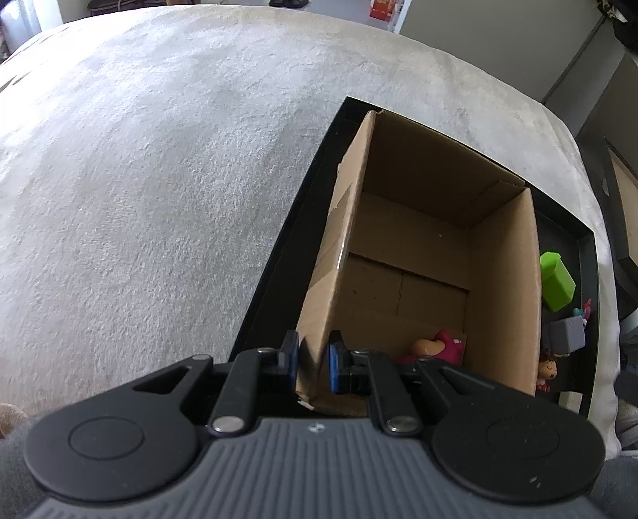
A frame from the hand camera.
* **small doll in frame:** yes
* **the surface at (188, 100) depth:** 12.2 inches
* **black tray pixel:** (278, 255)
